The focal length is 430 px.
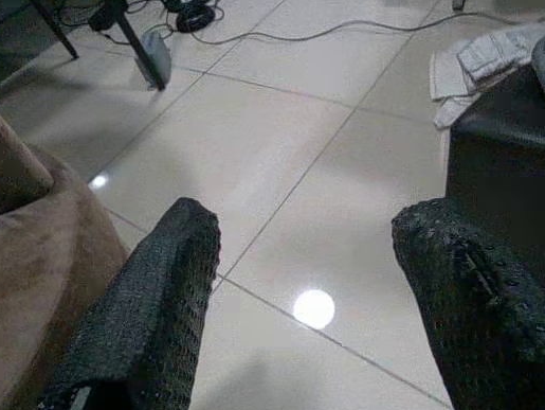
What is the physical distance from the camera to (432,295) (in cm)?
8.2

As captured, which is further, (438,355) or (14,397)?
(14,397)

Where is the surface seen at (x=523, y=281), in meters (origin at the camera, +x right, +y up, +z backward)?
(0.038, -0.012, -0.066)

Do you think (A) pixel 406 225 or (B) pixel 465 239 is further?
(A) pixel 406 225

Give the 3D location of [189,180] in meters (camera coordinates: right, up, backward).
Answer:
(-0.209, 0.062, -1.083)

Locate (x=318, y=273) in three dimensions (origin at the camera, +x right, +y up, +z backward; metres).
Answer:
(0.087, -0.132, -0.835)

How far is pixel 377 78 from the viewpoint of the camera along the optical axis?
113.4 centimetres

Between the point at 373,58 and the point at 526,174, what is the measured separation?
29.62 inches

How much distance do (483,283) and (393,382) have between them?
689 millimetres

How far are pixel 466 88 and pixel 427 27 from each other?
0.319 metres

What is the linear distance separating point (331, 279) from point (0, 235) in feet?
1.781

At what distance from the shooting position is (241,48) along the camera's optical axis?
140.1 centimetres

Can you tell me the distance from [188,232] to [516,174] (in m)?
0.573

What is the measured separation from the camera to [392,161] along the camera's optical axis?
0.952 m

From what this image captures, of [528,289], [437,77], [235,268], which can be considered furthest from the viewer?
[437,77]

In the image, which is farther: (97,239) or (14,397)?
(97,239)

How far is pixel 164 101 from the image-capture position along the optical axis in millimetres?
1328

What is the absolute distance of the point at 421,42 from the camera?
1.179 metres

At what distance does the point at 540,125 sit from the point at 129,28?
3.585ft

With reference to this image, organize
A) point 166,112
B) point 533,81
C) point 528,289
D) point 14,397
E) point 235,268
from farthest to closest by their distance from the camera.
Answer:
point 166,112
point 235,268
point 533,81
point 14,397
point 528,289

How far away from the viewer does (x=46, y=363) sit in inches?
19.45

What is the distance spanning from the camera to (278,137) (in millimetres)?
1097

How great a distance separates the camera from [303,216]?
0.927m
